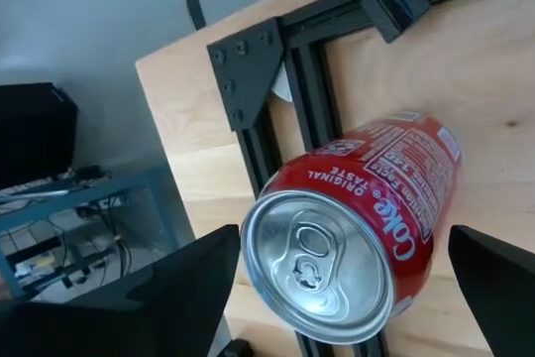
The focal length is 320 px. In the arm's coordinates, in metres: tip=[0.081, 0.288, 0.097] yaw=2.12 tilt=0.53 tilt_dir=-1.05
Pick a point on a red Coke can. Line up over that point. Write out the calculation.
Red Coke can: at (355, 252)
Where the gripper would land: (342, 237)
Error right in the picture ≈ 0.011 m
Error up in the picture ≈ 0.005 m (measured in the arm's xy plane; from this camera angle, the point appears below the landing spot)
Picture right, in the arm's axes = (cos(yaw), sin(yaw)) = (cos(2.12), sin(2.12)) = (-0.522, 0.853)
Picture up, in the arm's axes = (-sin(yaw), cos(yaw)) = (-0.853, -0.522)
Move = error right · picture right + error up · picture up = 0.011 · (-0.522, 0.853) + 0.005 · (-0.853, -0.522) = (-0.010, 0.007) m
New position = tip + move = (0.081, 0.288) + (-0.010, 0.007) = (0.071, 0.295) m
Length of the move = √((-0.010)² + 0.007²) = 0.012 m
Lined up before moving (within 0.02 m)? 0.012 < 0.02, so yes
